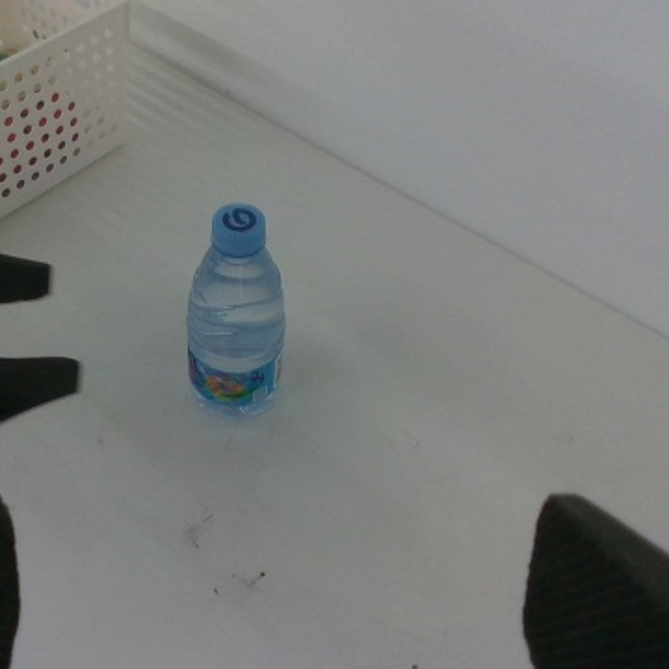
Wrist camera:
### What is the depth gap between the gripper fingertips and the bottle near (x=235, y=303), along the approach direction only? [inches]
15 in

